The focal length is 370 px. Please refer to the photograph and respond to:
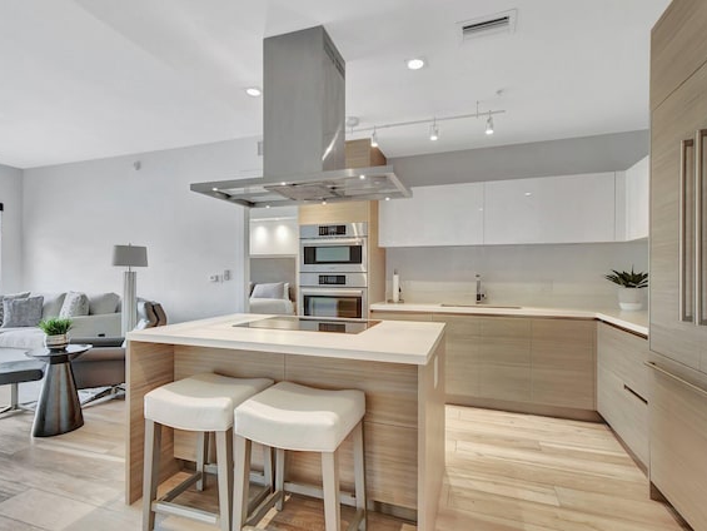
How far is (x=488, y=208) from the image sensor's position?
3.54m

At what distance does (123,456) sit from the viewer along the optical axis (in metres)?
2.39

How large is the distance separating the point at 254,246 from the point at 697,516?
242 inches

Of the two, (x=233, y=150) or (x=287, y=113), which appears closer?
(x=287, y=113)

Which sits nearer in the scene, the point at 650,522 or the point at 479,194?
the point at 650,522

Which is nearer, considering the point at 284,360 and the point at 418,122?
the point at 284,360

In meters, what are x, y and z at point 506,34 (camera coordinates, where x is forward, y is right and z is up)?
(2.08, 0.87, 1.32)

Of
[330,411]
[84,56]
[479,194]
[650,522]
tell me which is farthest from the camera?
[479,194]

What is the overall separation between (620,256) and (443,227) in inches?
65.3

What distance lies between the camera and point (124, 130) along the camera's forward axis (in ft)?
13.1

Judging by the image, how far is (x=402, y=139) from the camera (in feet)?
12.1

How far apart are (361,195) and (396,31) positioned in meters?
0.96

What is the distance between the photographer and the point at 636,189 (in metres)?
2.93

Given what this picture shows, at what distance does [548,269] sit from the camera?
3656 millimetres

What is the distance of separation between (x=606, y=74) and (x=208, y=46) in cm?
260

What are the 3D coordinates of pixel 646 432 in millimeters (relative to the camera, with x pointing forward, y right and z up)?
(2157, 1733, -987)

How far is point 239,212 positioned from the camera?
4.40 m

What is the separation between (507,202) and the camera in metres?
3.48

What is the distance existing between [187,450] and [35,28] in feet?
8.94

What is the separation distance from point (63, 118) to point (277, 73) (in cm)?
289

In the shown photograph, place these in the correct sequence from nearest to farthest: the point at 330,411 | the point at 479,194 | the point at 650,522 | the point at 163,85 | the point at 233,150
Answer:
the point at 330,411, the point at 650,522, the point at 163,85, the point at 479,194, the point at 233,150

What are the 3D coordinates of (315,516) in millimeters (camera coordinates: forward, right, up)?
(1828, -187, -1255)

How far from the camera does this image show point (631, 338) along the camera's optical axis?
2358 mm
